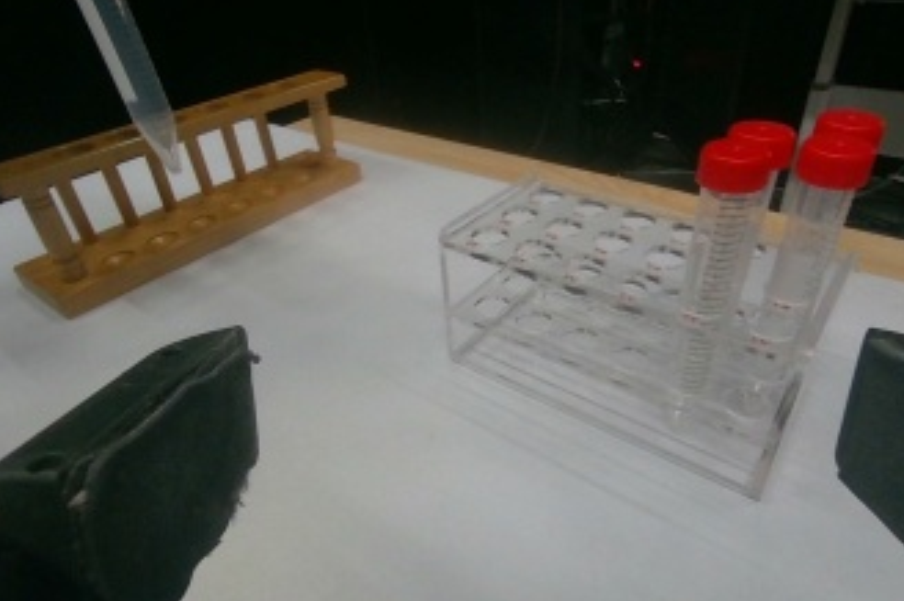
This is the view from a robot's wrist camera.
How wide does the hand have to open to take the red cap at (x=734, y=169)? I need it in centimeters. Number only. 2.1
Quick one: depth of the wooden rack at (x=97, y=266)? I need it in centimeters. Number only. 37.4
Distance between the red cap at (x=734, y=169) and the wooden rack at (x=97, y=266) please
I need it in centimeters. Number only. 37.3
